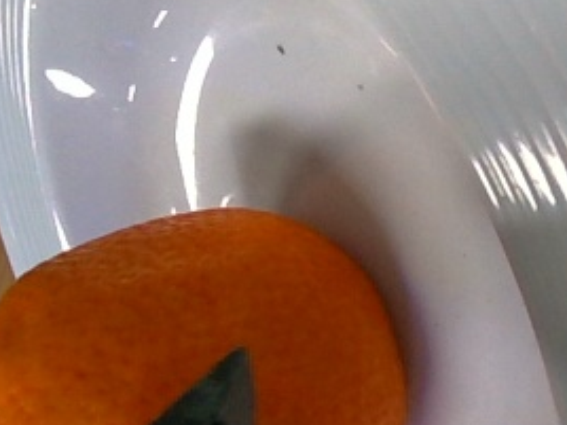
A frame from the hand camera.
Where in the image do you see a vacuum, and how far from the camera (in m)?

no vacuum in view

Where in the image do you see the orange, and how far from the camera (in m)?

(178, 339), 0.131 m

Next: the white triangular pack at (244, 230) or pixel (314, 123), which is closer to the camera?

not in view

